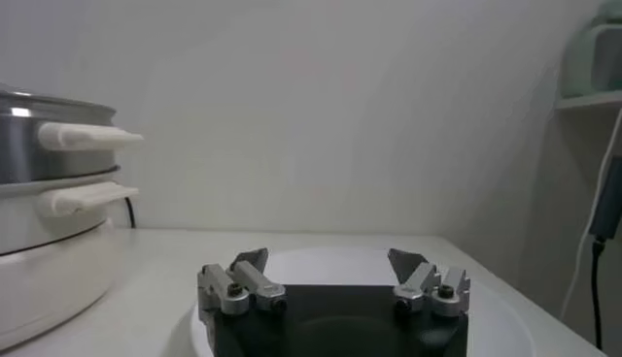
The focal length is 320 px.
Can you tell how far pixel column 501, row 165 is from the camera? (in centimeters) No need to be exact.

72 cm

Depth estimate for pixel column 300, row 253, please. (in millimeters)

470 mm

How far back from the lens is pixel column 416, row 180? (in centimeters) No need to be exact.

70 cm

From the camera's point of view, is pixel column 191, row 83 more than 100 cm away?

no

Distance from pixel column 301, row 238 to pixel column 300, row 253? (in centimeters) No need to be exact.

18 cm

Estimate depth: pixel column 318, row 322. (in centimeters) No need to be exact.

13 cm

